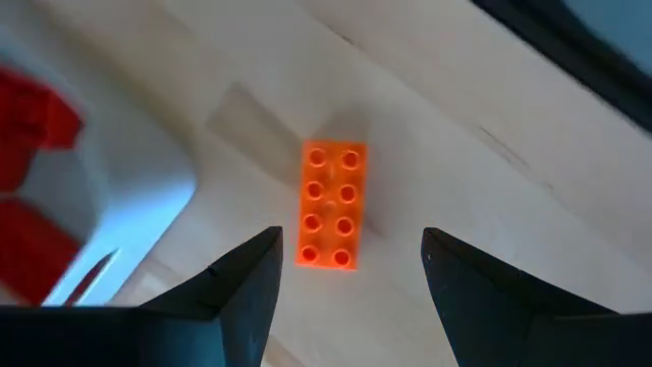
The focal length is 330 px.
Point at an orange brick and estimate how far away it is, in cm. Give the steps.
Pixel: (331, 205)
Edge pixels: (328, 269), (335, 140)
Apparent span = √((335 − 328)² + (269 − 140)²) = 129 px
Physical span ≈ 6.4 cm
Distance = focal length × physical span / apparent span = 330 × 6.4 / 129 = 16.4 cm
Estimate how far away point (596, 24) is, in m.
0.164
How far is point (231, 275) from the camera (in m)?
0.071
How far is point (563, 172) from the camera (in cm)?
17.5
